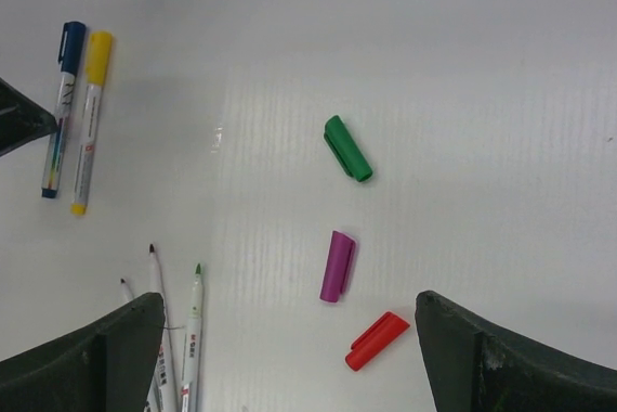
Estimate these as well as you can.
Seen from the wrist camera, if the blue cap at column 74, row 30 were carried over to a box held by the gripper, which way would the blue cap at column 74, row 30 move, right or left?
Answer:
Right.
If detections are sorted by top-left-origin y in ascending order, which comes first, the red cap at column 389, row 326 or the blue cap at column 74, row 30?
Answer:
The blue cap.
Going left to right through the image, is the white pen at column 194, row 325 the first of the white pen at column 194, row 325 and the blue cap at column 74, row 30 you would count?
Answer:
No.
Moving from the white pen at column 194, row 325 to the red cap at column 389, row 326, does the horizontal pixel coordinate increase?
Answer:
Yes.
